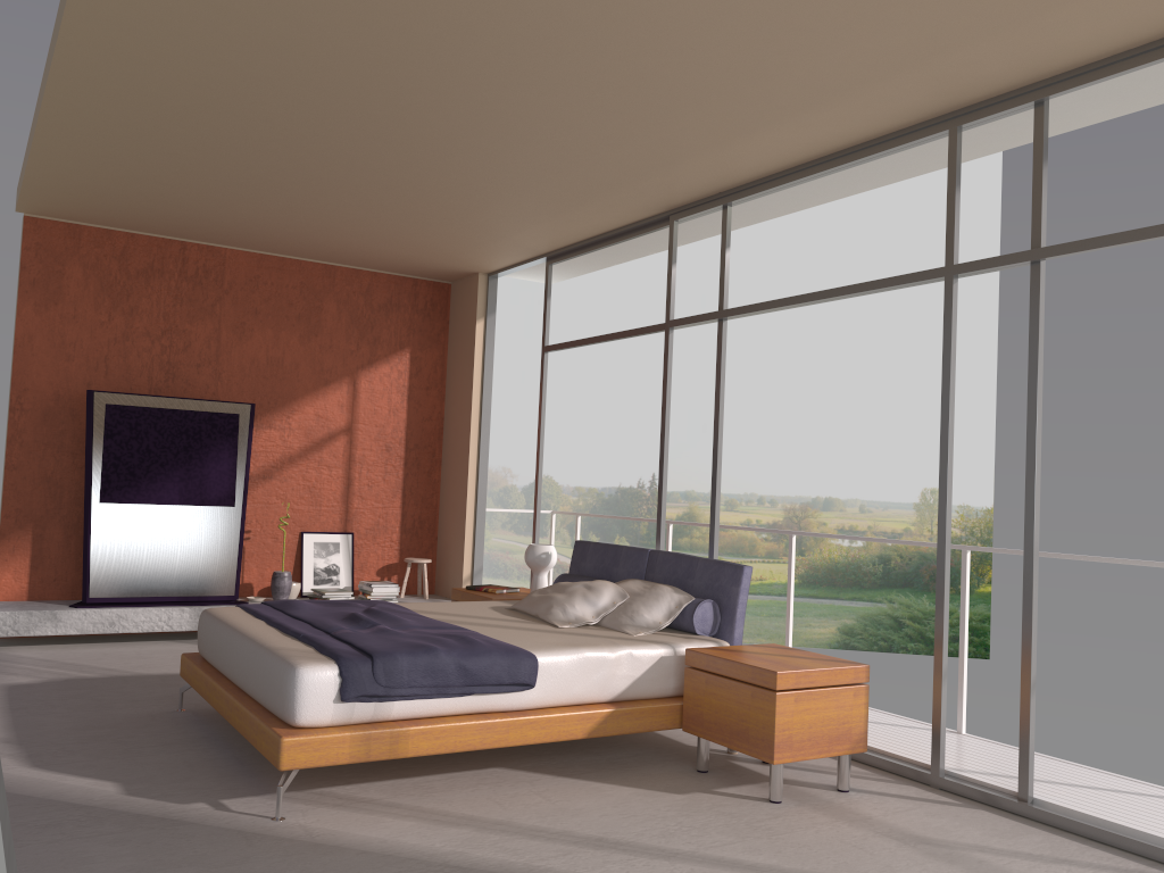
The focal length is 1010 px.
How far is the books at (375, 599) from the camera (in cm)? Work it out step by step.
Edges: (356, 598), (399, 599)
Real span ≈ 36.3 cm
Span in the image = √((399 - 356)² + (599 - 598)²) = 43 px
Distance = focal length × real span / span in the image = 1010 × 36.3 / 43 = 852.6 cm
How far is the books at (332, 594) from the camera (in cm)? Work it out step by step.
Edges: (315, 595), (353, 595)
Real span ≈ 31.5 cm
Span in the image = 353 - 315 = 38 px
Distance = focal length × real span / span in the image = 1010 × 31.5 / 38 = 837.2 cm
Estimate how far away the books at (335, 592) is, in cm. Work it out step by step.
Edges: (311, 591), (353, 591)
Real span ≈ 34.5 cm
Span in the image = 353 - 311 = 42 px
Distance = focal length × real span / span in the image = 1010 × 34.5 / 42 = 829.6 cm
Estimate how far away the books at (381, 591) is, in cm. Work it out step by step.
Edges: (360, 591), (398, 591)
Real span ≈ 32.3 cm
Span in the image = 398 - 360 = 38 px
Distance = focal length × real span / span in the image = 1010 × 32.3 / 38 = 858.5 cm
